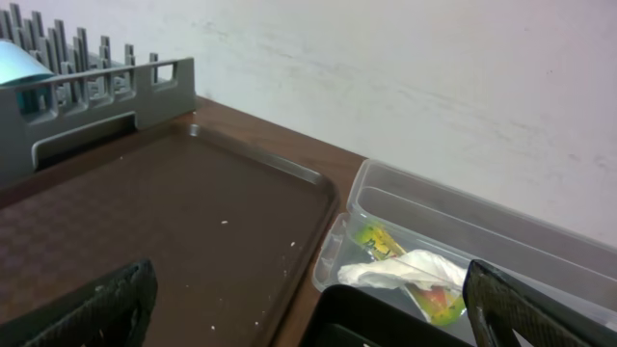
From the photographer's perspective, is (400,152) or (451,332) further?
(400,152)

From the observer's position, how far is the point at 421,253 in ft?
0.887

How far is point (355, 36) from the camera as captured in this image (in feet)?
1.769

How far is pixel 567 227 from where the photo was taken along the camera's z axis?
1.804ft

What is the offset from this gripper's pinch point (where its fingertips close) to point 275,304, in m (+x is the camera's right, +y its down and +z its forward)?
(-0.027, 0.085, 0.188)

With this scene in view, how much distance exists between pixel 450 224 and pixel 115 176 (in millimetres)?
405

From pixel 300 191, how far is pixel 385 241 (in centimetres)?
20.0

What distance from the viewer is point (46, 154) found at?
1.176ft

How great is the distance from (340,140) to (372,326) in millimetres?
400

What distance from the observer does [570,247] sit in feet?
1.145

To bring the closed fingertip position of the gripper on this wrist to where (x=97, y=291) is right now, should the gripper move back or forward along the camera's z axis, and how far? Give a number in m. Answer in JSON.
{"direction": "back", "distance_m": 0.022}

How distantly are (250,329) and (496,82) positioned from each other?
51.0 centimetres

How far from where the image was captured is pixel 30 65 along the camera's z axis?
32.4cm

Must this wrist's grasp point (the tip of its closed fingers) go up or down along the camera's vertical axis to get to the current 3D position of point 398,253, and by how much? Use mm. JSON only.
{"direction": "down", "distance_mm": 36}

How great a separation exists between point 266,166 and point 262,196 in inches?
3.16

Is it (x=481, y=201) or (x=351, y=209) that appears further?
(x=481, y=201)

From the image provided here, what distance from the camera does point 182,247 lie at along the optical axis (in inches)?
12.24

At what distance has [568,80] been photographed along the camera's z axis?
18.54 inches

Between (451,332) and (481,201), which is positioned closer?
(451,332)

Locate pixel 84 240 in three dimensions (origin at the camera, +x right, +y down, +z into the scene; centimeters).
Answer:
(-20.6, 6.4, 28.9)

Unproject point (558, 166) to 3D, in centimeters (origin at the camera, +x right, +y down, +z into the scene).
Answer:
(42.4, -1.0, 51.9)

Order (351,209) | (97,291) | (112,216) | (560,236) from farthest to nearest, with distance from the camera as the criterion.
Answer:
(560,236) > (112,216) > (351,209) > (97,291)

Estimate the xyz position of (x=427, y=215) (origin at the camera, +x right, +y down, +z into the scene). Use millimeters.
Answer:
(145, 52, 372)

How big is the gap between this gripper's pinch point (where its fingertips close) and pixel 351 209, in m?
0.177

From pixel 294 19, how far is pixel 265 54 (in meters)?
0.084

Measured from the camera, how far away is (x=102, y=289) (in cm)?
7.4

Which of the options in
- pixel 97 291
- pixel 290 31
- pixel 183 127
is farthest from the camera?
pixel 290 31
